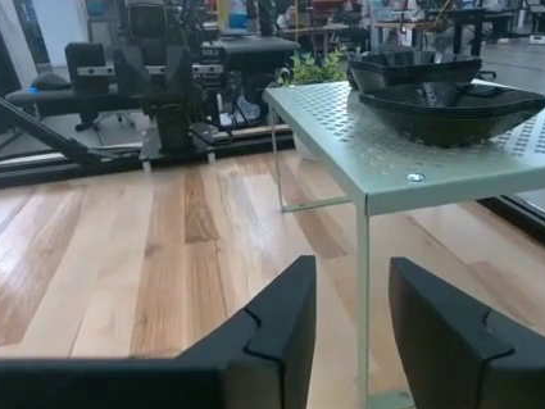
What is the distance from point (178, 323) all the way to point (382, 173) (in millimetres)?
219

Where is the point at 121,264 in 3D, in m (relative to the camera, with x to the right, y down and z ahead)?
(-0.149, 0.060, 0.429)

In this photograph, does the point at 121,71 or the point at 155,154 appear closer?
the point at 121,71

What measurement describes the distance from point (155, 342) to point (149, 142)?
18.96 inches

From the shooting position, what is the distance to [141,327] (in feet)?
1.12

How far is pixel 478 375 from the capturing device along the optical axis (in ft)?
0.19

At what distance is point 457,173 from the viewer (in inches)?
7.71

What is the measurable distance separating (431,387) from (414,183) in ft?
0.41

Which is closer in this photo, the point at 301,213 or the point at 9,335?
the point at 9,335

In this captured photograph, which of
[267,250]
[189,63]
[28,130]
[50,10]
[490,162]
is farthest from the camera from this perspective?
[50,10]

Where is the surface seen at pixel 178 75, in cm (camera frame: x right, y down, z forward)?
(-11.8, -16.5, 54.4)

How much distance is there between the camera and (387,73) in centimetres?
30.7

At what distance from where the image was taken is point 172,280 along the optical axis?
39.5cm

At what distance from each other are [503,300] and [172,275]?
0.29 m

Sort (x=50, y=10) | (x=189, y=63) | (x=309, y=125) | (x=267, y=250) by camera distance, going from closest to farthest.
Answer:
(x=309, y=125) < (x=267, y=250) < (x=189, y=63) < (x=50, y=10)

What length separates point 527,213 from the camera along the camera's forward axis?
1.399 feet

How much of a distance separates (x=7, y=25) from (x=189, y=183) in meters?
2.94

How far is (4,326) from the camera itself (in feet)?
1.18

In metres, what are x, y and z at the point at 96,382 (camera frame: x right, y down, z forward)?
(-0.015, 0.015, 0.037)

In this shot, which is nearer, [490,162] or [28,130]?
[490,162]

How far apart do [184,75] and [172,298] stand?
31.0 centimetres

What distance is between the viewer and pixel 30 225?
53.0cm

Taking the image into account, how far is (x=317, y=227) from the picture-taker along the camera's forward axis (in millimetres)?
464
